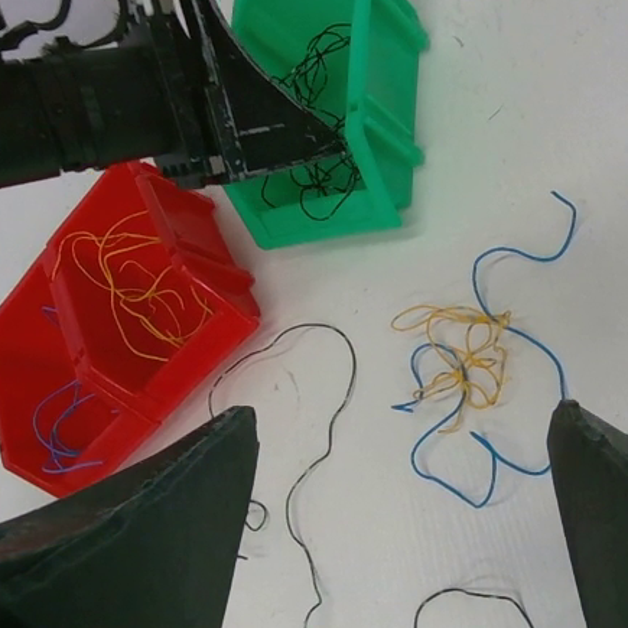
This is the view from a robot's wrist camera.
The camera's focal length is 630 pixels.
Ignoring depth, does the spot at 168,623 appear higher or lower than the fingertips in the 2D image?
lower
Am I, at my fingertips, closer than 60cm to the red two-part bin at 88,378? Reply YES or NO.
YES
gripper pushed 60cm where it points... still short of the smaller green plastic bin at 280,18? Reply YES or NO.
NO
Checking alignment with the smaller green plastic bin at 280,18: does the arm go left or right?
left
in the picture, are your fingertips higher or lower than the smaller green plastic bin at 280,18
lower
